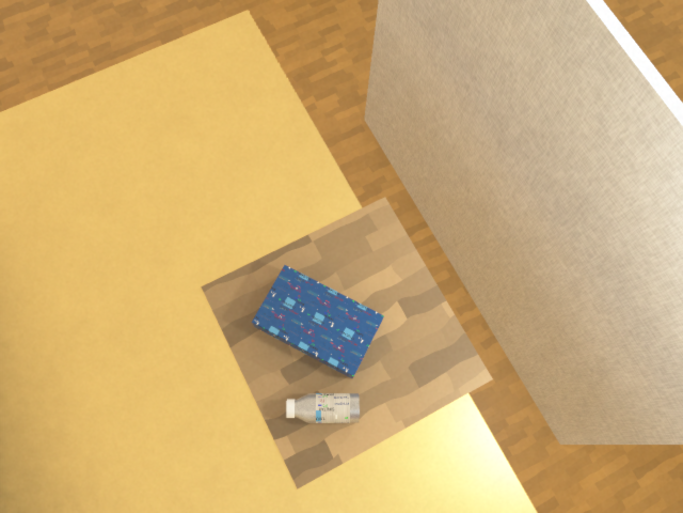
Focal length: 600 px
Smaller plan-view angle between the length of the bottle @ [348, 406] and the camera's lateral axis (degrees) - 0°
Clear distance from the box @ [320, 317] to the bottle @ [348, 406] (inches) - 1.0 in
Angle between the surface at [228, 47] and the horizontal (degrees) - 0°
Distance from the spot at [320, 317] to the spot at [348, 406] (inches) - 6.0 in
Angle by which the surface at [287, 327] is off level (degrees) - 0°
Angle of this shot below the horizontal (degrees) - 73°
